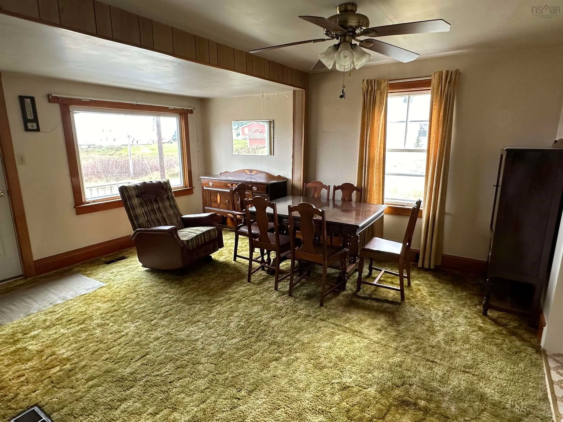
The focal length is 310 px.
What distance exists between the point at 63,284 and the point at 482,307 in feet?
14.2

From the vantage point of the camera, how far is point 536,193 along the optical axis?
2459mm

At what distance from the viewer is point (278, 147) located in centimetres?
497

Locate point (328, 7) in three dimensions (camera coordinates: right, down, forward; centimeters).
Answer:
(33, -143, 219)

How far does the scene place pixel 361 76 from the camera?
4000 mm

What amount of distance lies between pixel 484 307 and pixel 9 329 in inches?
162

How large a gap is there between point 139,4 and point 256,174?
3.24 meters

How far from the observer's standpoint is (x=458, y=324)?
105 inches

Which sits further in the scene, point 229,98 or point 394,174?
point 229,98

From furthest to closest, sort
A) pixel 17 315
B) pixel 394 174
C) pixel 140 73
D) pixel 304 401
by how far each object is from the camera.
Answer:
1. pixel 394 174
2. pixel 140 73
3. pixel 17 315
4. pixel 304 401

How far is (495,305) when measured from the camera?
114 inches

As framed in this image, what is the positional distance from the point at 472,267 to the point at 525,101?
6.11 ft

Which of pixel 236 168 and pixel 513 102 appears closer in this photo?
pixel 513 102

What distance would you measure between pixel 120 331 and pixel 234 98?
13.3 ft

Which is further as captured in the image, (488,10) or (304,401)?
(488,10)

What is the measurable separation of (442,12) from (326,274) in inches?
93.0

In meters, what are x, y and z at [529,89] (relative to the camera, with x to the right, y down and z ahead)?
(2.50, -1.23, 3.14)

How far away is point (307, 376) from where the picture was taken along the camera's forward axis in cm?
207

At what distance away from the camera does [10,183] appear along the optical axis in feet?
11.2

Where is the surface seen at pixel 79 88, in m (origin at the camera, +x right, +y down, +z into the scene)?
(-2.58, -1.56, 3.95)

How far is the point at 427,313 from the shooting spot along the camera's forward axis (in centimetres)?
281

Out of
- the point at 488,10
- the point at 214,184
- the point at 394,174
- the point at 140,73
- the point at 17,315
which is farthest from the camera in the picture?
the point at 214,184

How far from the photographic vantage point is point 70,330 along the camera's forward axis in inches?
102
